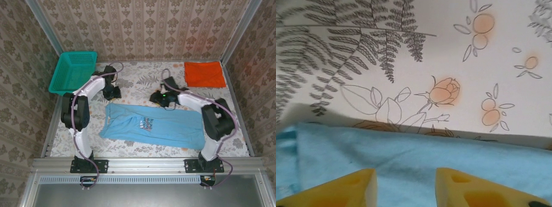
[request] Could you estimate how far the blue cloth @ (x=449, y=151) is from the fingertips of the gripper? Give it in millimeters. A rough figure will do.
[reply] 61 millimetres
